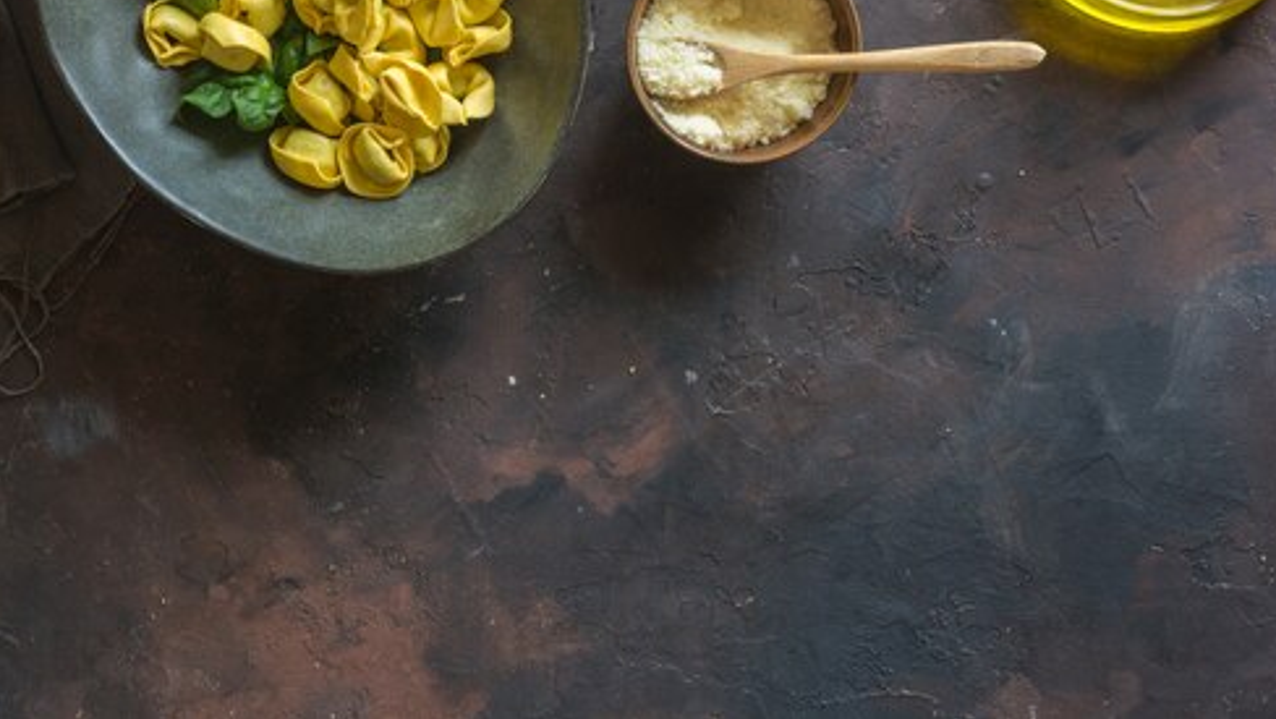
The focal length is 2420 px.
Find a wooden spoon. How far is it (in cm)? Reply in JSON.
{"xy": [877, 61], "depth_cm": 83.8}
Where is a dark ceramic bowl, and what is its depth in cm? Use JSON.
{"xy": [145, 95], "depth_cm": 84.4}
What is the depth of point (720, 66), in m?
0.855
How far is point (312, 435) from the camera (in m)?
0.886
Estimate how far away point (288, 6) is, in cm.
85.1
